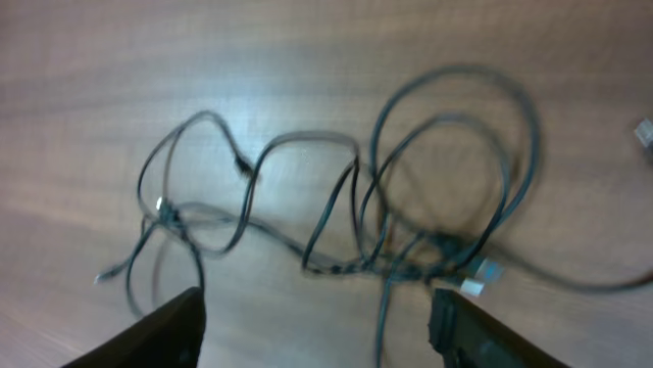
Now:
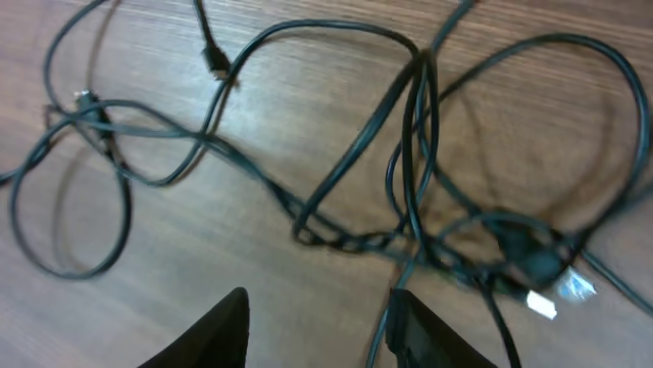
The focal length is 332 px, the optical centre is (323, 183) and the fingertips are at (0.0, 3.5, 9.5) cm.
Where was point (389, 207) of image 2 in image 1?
[367, 240]
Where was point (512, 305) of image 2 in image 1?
[454, 290]
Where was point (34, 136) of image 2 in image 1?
[135, 235]
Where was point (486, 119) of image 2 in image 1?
[418, 171]
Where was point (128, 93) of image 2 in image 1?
[191, 197]
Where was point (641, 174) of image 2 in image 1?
[508, 194]
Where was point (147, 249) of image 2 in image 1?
[219, 299]
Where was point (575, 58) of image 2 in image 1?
[461, 126]
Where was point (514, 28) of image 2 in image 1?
[421, 113]
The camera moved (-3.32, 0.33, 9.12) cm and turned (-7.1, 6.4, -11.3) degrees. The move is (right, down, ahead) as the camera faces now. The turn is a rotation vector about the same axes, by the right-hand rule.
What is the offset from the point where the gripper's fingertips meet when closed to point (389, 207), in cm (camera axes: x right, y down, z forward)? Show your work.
Same point in image 1: (367, 240)
Lens distortion: small
Without the rotation = (367, 240) rotated by (7.1, -6.4, 11.3) degrees = (322, 202)
Parallax in x = 322 - 389 = -67 px
Pixels from centre = 322 - 323 = -1 px
Depth = (focal length * move right - pixels from centre * move ahead) / parallax = (332 * (-3.32) - (-1) * 9.12) / (-67) = (-1102.24 - (-9.12)) / (-67) = -1093.12 / (-67) = 16.3 cm
Right of the camera = (x - centre x) * depth / focal length = (389 - 323) * 16.3 / 332 = 3.2 cm
Down from the camera = (y - centre y) * depth / focal length = (207 - 183) * 16.3 / 332 = 1.2 cm
Offset = (right, down, depth) - fingertips = (3.2, 1.2, 16.3) - (0.0, 3.5, 9.5) = (3.2, -2.3, 6.8) cm
Would closing now pinch that exact spot? no
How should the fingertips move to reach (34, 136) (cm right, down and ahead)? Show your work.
Same point in image 1: (135, 235)
Lens distortion: small
Without the rotation = (135, 235) rotated by (7.1, -6.4, 11.3) degrees = (81, 152)
Parallax in x = 81 - 34 = 47 px
Pixels from centre = 81 - 323 = -242 px
Depth = (focal length * move right - pixels from centre * move ahead) / parallax = (332 * (-3.32) - (-242) * 9.12) / 47 = (-1102.24 - (-2207.04)) / 47 = 1104.8 / 47 = 23.5 cm
Right of the camera ~ -20.7 cm
Down from the camera ~ -3.4 cm
Offset = (right, down, depth) - fingertips = (-20.7, -3.4, 23.5) - (0.0, 3.5, 9.5) = (-20.7, -6.9, 14.0) cm
Would closing now pinch that exact spot? no
